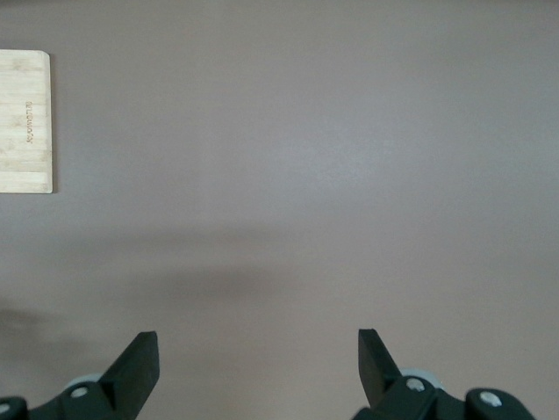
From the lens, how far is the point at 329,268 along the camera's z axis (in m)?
0.601

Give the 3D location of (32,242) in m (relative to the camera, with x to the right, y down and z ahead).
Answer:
(-0.438, 0.057, 0.600)

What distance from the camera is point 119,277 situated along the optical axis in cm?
60.3

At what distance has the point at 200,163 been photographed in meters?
0.592

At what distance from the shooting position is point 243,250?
1.969 feet

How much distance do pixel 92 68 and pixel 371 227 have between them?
556 millimetres

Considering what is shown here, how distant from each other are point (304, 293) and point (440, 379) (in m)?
0.297

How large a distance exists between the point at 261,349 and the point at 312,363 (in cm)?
9.7

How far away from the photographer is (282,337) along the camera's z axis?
609mm

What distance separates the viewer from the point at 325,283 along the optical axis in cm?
60.3

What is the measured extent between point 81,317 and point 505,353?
0.771 m

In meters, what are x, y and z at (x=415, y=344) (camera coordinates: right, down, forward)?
(0.246, 0.244, 0.608)

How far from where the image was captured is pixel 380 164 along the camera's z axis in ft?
1.938

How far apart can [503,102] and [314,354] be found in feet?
1.819

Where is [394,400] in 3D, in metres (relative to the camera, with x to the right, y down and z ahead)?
(0.034, 0.056, 0.098)

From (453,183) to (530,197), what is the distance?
14.1 centimetres

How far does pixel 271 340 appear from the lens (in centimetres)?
60.9

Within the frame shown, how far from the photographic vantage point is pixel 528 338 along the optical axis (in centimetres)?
60.7
